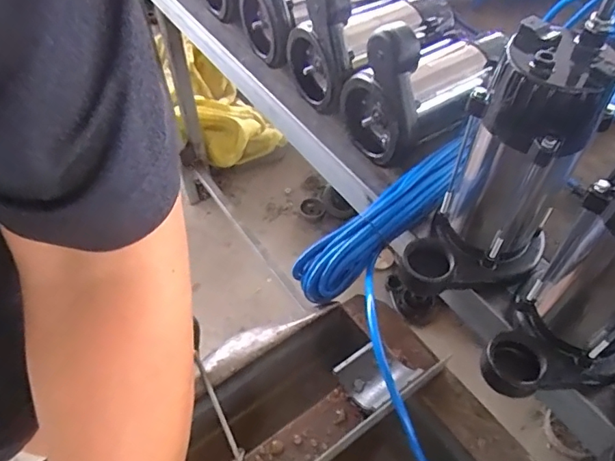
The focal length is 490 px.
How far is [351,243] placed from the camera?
54.2 cm

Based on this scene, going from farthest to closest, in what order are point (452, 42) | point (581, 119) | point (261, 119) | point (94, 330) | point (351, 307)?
1. point (261, 119)
2. point (452, 42)
3. point (351, 307)
4. point (581, 119)
5. point (94, 330)

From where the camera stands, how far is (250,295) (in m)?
1.442

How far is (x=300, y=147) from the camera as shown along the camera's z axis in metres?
0.708

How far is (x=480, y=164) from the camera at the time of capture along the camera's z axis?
0.546 metres

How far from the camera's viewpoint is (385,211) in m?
0.545

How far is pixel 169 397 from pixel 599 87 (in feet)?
1.177

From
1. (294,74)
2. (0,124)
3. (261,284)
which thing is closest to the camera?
(0,124)

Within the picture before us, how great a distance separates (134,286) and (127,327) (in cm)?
2.1

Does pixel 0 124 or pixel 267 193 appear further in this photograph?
pixel 267 193

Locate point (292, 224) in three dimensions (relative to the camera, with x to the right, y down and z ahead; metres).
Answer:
(-0.049, -0.017, 1.630)

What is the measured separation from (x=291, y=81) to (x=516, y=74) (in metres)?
0.432

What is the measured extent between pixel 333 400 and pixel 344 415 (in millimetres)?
17

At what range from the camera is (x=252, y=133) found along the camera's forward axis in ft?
5.361

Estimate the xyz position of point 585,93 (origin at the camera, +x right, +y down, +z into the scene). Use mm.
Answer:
(203, -99, 360)

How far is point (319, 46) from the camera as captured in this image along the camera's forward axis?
2.098 feet

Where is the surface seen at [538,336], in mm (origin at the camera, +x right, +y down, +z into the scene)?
(221, 102, 455)

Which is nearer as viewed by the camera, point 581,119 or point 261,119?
point 581,119

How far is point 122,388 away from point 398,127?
0.442 metres

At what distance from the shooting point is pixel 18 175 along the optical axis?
0.638ft

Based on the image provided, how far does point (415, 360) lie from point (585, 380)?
0.500ft

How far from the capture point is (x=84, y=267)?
0.228 m
